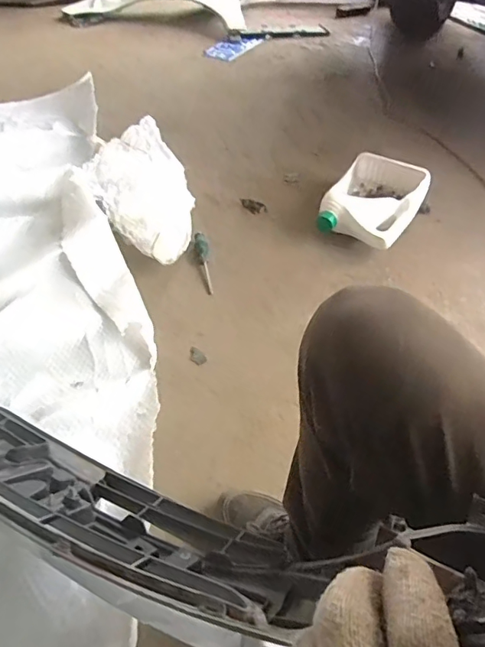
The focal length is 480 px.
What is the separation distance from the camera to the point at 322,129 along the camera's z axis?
1.55 meters

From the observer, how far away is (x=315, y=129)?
156.2 centimetres

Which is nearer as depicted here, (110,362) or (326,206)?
(110,362)

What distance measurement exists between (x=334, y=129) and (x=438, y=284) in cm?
69.7

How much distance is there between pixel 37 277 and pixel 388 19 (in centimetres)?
224.6

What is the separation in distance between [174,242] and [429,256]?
61.2 centimetres

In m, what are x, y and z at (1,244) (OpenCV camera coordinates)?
(-0.564, -0.185, 1.131)

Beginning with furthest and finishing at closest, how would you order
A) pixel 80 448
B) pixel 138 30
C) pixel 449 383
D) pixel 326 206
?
pixel 138 30 > pixel 326 206 > pixel 80 448 > pixel 449 383

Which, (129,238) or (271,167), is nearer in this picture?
(129,238)

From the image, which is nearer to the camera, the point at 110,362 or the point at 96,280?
the point at 110,362

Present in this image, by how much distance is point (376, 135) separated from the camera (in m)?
1.49

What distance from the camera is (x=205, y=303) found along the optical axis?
1038 millimetres

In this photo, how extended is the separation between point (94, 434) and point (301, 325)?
456 millimetres

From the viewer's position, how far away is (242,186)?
1343 mm

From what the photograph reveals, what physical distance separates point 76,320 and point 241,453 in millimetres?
457

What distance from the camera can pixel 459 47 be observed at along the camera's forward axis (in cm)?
228.0

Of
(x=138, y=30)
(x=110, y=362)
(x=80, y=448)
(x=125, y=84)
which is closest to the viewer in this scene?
(x=80, y=448)

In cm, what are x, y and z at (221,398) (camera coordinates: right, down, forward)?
(-3.8, 13.5, 86.5)

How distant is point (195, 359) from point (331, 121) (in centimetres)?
105.0

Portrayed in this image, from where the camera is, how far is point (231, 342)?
0.97m

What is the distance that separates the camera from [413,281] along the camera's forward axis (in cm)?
110.6

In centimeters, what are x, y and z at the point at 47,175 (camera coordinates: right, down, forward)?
(-54.7, -41.5, 135.2)

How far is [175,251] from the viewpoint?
110.1 centimetres
